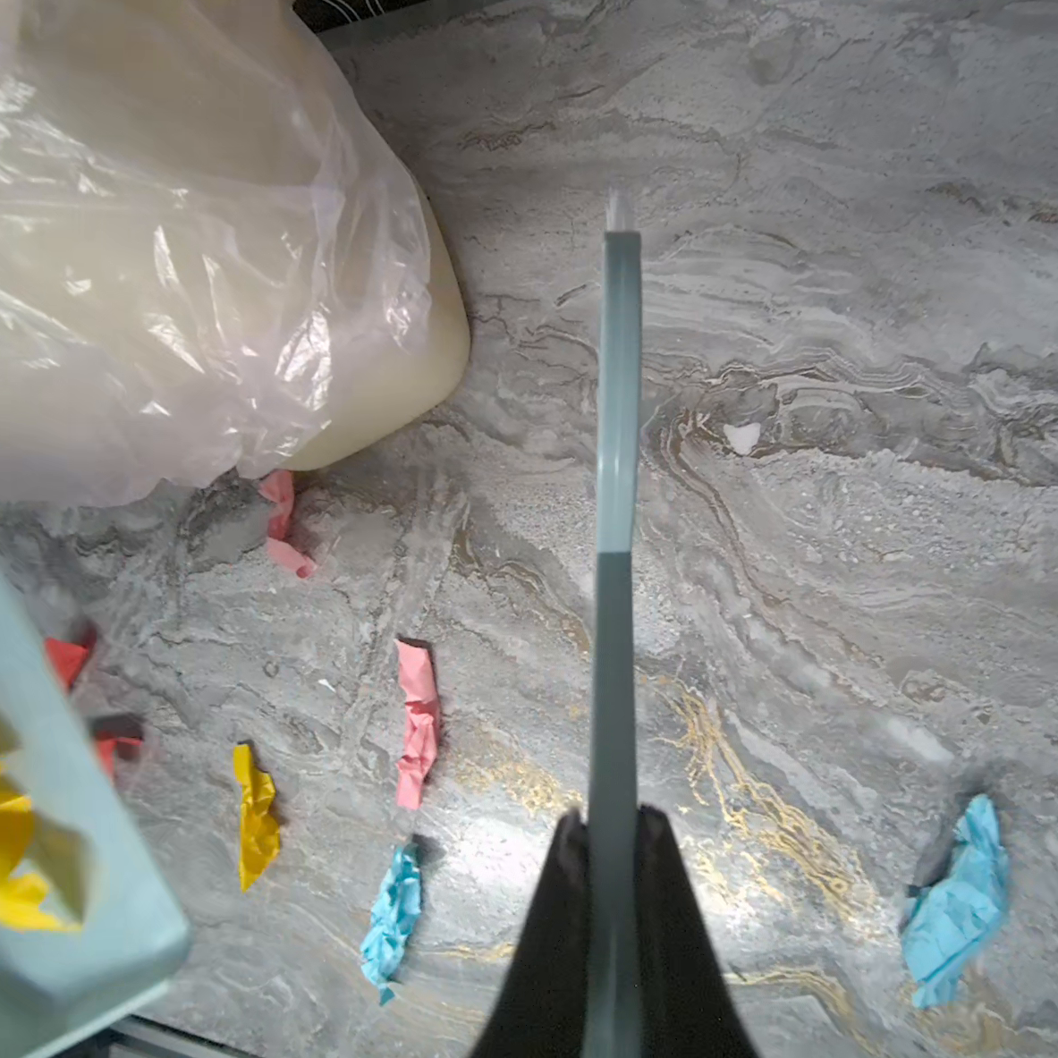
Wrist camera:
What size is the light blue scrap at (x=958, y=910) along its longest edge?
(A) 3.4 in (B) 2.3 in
(A)
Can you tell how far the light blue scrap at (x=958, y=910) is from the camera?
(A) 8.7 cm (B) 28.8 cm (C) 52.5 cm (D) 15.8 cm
(B)
